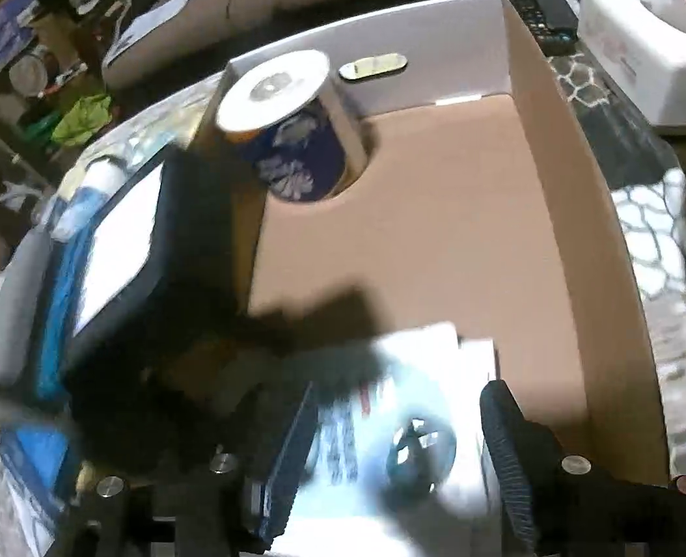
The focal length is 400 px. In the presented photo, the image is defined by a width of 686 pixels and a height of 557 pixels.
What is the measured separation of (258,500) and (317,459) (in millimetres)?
161

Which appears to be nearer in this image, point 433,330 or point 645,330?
point 645,330

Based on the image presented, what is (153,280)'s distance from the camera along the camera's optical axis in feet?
0.329

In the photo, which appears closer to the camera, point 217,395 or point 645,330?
point 645,330

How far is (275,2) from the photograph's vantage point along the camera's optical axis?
32.94 inches

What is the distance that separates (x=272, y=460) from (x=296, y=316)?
0.744 ft

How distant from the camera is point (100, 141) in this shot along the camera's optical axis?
25.42 inches

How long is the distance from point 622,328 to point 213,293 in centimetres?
16.1

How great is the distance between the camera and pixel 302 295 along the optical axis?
31.4cm

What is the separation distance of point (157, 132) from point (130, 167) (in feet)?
0.263

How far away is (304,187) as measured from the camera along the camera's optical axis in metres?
0.332

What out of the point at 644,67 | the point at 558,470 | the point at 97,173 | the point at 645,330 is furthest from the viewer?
the point at 97,173

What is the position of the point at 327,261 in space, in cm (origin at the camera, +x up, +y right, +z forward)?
(1.4, -1.3, 31.9)

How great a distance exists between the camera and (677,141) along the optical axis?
24.6 centimetres

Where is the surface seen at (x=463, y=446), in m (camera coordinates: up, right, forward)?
(-0.090, 0.063, 0.195)

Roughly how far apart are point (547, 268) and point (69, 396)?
27.8 cm

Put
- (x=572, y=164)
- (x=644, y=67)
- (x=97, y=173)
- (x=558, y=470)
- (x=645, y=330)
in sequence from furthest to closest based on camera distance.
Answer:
1. (x=97, y=173)
2. (x=644, y=67)
3. (x=572, y=164)
4. (x=645, y=330)
5. (x=558, y=470)

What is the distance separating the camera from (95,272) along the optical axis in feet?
0.396

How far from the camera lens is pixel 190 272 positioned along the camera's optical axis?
107 millimetres

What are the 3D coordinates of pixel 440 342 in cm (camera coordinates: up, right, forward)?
(-3.8, 5.7, 22.8)

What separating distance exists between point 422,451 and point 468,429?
2.8 centimetres

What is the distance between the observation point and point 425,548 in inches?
7.07

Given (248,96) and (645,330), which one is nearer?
(645,330)
